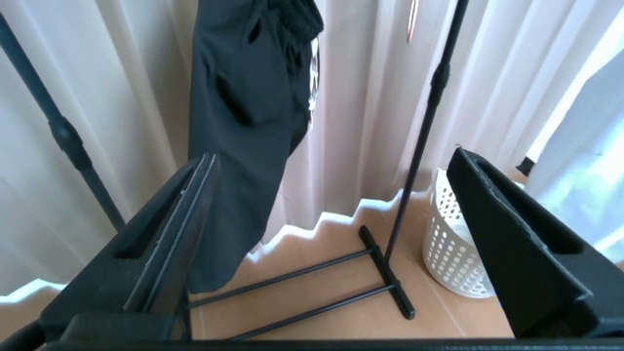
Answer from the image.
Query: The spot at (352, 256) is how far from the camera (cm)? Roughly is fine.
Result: 133 cm
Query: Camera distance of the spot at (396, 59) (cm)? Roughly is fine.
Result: 101 cm
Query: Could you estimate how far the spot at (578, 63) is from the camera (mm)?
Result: 1285 mm
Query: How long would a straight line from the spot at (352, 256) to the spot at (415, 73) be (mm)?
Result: 751 mm
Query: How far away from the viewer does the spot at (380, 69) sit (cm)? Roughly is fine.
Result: 100 cm
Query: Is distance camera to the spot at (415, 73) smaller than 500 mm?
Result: no
